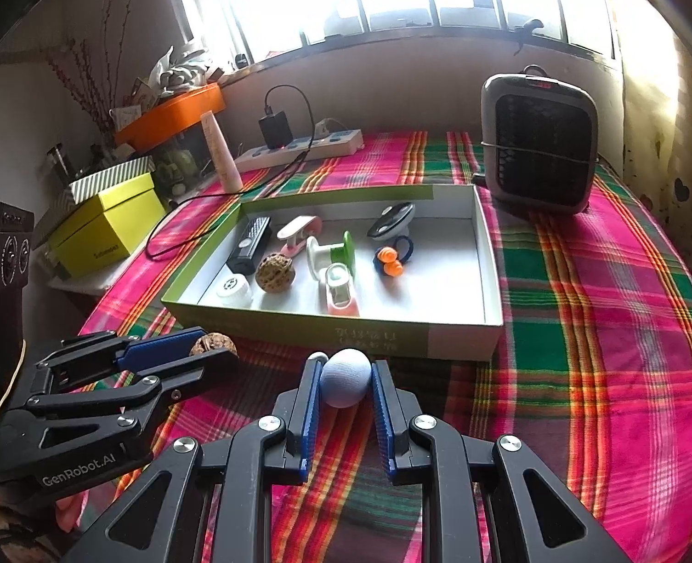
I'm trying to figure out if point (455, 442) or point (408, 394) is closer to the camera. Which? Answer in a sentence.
Of point (455, 442) and point (408, 394), the camera is closer to point (455, 442).

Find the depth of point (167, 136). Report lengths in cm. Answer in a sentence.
The range from the camera to point (167, 136) is 44.1 cm.

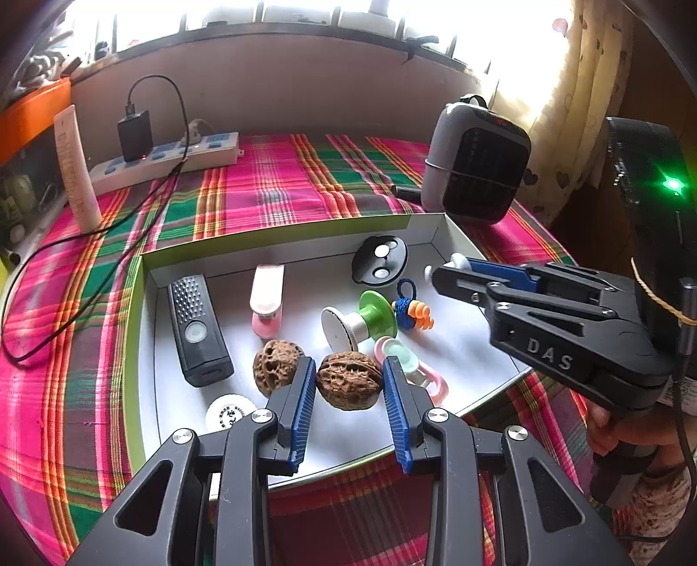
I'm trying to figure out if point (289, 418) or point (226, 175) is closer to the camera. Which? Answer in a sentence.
Of point (289, 418) and point (226, 175), the camera is closer to point (289, 418).

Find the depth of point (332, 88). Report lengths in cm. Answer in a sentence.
The range from the camera to point (332, 88) is 39.5 cm.

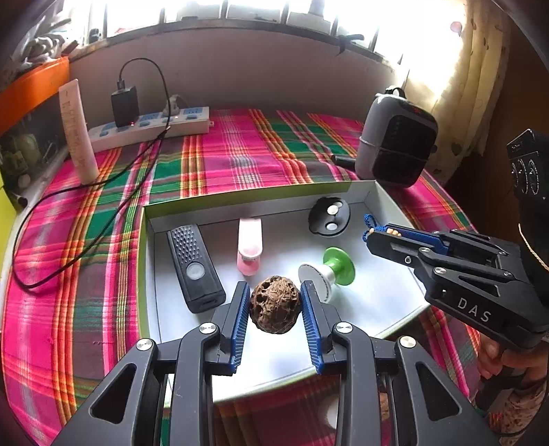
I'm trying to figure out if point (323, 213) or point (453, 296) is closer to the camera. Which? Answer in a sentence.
Of point (323, 213) and point (453, 296), the camera is closer to point (453, 296).

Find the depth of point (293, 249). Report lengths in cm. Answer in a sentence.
The range from the camera to point (293, 249) is 18.6 cm.

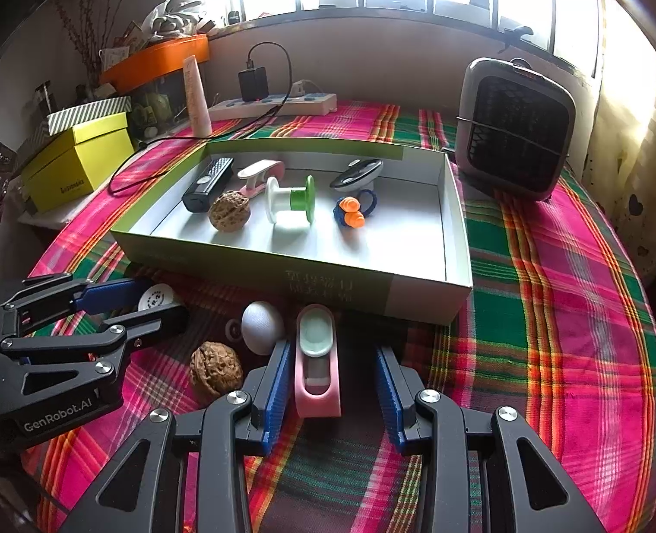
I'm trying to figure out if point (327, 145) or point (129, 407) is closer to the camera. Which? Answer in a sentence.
Of point (327, 145) and point (129, 407), the camera is closer to point (129, 407).

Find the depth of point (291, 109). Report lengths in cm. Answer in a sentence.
The range from the camera to point (291, 109) is 38.6 cm.

